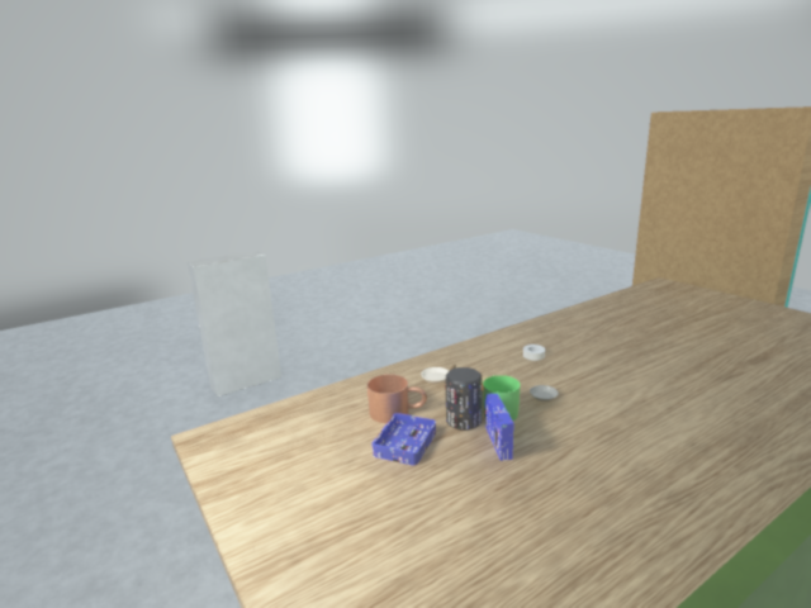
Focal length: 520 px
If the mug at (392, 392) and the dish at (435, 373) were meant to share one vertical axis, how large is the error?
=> Approx. 18.7 cm.
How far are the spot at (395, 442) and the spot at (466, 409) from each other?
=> Approx. 15.4 cm.
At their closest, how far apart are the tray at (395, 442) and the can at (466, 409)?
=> Approx. 3.2 cm.
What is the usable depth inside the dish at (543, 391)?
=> Approx. 1.1 cm.
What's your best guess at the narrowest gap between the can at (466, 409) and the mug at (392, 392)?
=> Approx. 4.6 cm.
